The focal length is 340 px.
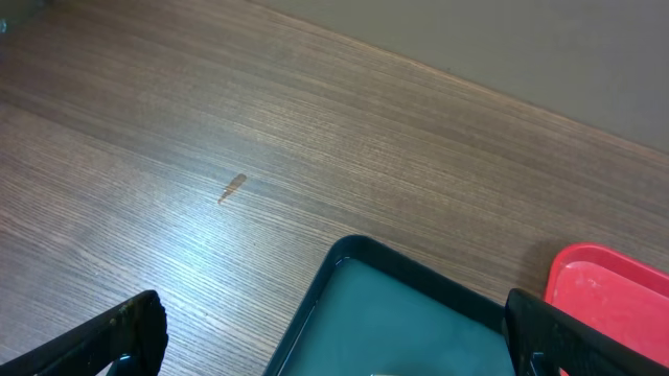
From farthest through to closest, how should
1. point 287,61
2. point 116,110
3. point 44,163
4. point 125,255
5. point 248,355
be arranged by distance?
1. point 287,61
2. point 116,110
3. point 44,163
4. point 125,255
5. point 248,355

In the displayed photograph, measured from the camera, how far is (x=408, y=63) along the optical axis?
44.6cm

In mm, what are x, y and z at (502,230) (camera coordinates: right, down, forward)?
(168, 41, 340)

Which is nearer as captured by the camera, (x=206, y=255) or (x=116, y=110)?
(x=206, y=255)

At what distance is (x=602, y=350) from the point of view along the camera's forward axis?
0.06 meters

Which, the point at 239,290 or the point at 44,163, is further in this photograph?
the point at 44,163

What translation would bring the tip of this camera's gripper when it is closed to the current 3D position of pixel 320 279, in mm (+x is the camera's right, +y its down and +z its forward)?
(-12, 43, 191)

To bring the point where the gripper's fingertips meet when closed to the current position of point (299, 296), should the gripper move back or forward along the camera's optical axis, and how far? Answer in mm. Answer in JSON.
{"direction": "forward", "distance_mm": 197}

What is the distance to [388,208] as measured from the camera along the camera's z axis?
0.34m

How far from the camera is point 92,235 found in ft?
0.98

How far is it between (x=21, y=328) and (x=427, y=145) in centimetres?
40.0

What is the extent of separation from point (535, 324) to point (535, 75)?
40.6 centimetres

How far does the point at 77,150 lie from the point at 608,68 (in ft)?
1.84

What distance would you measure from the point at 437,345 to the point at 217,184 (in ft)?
0.81

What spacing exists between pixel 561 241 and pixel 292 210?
273 millimetres

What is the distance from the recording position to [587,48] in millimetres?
350

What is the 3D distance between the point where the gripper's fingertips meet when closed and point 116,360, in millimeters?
53

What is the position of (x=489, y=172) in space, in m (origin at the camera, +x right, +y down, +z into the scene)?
(0.170, -0.018, 0.373)

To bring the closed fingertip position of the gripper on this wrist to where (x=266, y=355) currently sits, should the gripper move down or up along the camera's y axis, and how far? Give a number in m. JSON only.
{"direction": "down", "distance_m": 0.098}

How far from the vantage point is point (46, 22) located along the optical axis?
1.383ft

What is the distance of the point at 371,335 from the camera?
0.28 metres

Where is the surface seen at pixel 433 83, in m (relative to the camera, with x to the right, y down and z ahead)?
(0.125, -0.136, 0.432)

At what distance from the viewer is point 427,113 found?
406 millimetres

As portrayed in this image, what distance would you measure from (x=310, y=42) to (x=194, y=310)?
35.1cm

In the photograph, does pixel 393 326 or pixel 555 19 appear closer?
pixel 393 326

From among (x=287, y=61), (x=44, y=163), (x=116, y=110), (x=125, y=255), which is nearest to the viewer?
(x=125, y=255)

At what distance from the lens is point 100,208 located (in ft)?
1.02
